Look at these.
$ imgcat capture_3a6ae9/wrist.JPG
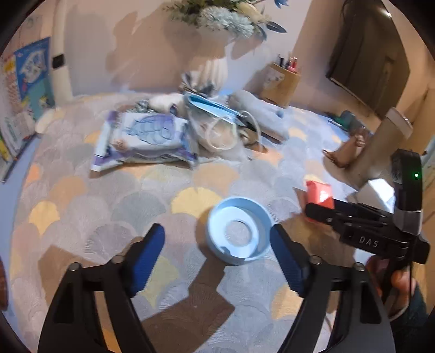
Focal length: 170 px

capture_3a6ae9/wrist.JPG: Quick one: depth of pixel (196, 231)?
roughly 156 millimetres
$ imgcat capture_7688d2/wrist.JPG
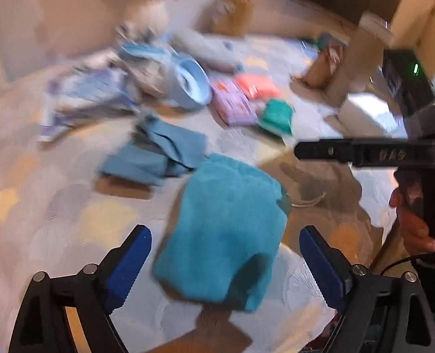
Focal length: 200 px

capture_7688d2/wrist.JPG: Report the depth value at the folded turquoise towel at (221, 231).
roughly 134 millimetres
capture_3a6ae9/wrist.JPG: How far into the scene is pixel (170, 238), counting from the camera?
roughly 146 millimetres
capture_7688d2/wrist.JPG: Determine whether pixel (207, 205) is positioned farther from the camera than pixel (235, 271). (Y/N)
Y
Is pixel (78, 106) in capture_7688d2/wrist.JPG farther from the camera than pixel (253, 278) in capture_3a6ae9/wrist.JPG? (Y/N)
Y
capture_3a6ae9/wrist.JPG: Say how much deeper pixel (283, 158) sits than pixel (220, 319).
roughly 156 millimetres
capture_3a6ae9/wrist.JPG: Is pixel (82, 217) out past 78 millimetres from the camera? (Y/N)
Y
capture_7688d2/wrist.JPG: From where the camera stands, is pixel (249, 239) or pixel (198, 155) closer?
pixel (249, 239)
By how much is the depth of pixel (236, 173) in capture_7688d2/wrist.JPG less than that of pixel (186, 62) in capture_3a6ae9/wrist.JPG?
163 millimetres
